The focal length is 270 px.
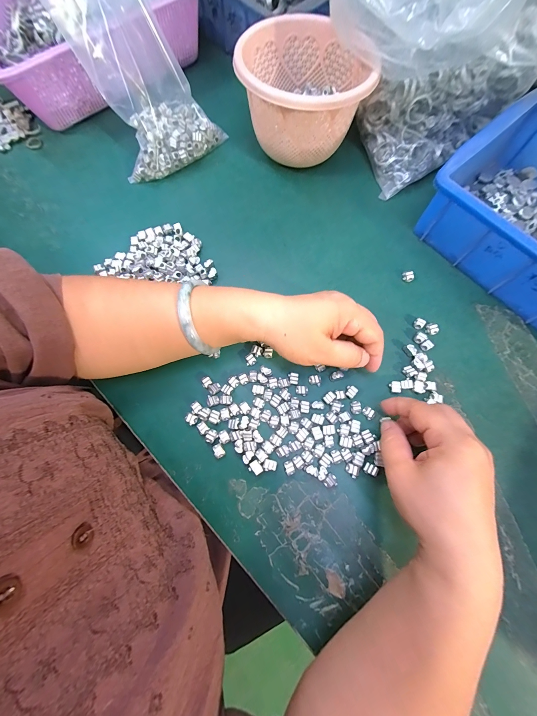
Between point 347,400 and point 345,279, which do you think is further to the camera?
point 345,279

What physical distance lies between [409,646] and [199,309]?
263 millimetres

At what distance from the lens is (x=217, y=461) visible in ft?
0.838

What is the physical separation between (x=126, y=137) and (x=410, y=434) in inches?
19.98

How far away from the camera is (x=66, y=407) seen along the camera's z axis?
7.32 inches

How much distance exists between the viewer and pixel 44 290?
200 mm

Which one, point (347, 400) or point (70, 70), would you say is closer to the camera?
point (347, 400)

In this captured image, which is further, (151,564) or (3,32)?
(3,32)

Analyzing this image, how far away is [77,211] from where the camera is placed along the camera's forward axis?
336mm

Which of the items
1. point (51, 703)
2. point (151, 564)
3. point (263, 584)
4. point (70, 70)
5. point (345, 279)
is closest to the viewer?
point (51, 703)

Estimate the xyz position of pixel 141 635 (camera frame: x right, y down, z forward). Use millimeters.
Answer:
(-72, 157, 151)

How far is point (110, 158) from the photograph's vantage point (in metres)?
0.358

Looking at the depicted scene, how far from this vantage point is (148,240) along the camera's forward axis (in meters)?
0.315

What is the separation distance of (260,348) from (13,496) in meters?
0.204

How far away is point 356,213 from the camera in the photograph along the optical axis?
0.331 m

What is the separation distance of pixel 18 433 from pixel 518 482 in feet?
1.274

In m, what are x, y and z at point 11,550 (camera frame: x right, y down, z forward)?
(-0.126, 0.094, 0.131)

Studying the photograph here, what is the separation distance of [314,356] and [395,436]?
94 mm

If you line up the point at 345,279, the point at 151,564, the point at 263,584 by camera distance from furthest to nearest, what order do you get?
the point at 345,279 → the point at 263,584 → the point at 151,564

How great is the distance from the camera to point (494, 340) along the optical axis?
28.1 centimetres

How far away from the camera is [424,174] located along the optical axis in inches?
12.91

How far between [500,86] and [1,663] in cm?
56.9

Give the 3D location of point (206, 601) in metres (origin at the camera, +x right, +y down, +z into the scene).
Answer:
(-0.045, 0.178, 0.196)
